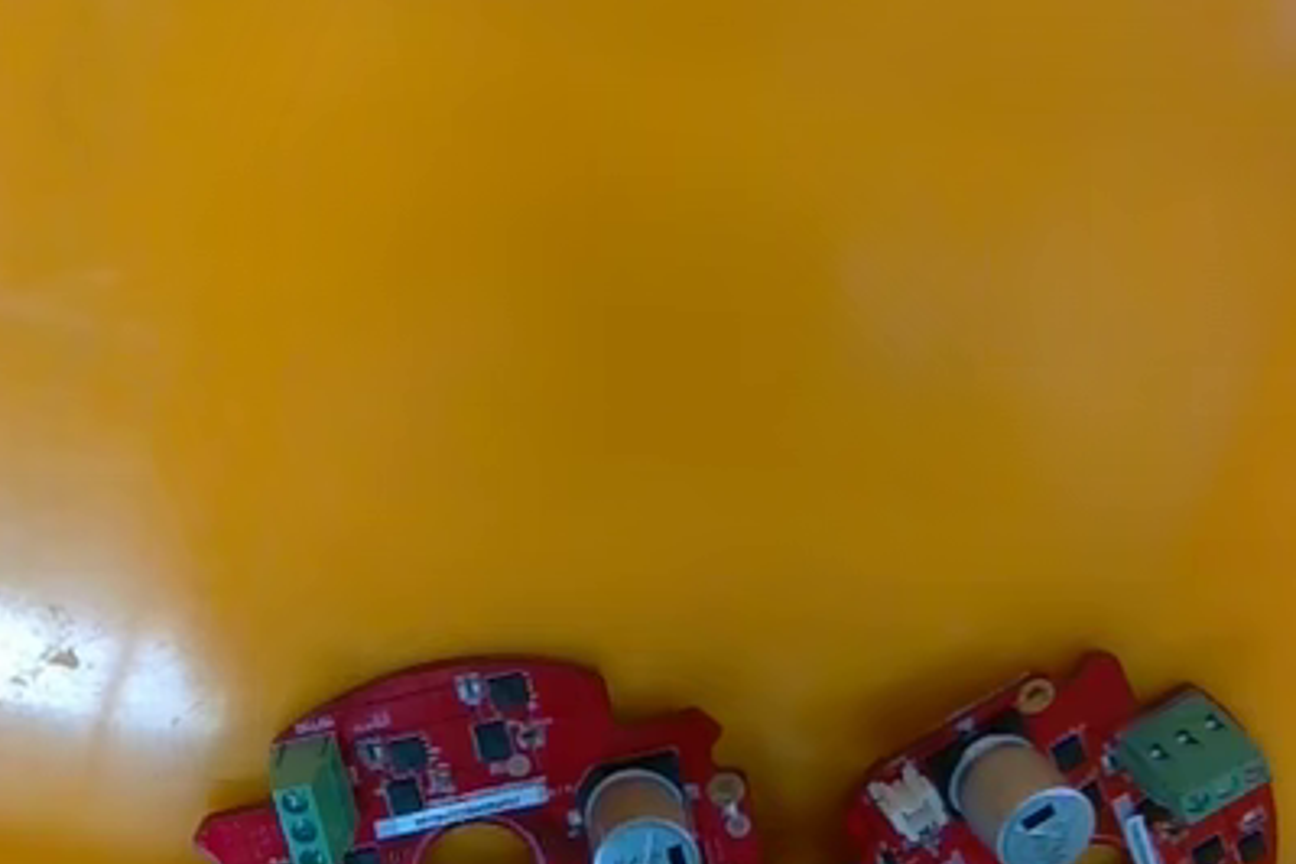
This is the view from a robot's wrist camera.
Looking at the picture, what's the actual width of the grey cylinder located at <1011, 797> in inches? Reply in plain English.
The grey cylinder located at <1011, 797>: about 0.6 inches.
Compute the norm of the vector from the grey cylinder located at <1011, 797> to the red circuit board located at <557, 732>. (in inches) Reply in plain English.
Around 2.7 inches.
